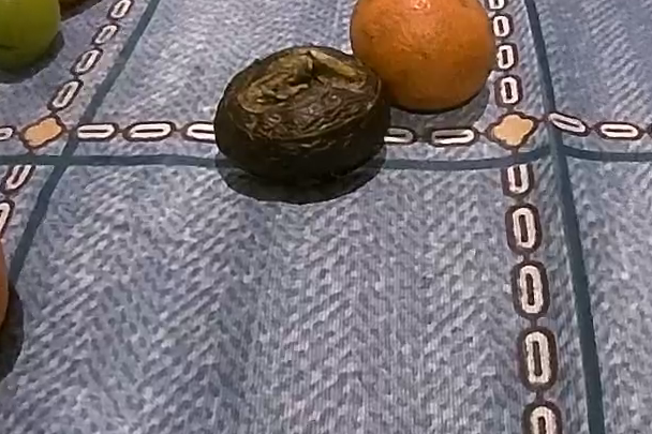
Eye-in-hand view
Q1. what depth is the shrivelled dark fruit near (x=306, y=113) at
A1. 141 millimeters from the camera.

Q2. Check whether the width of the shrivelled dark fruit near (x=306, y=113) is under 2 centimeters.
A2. nope

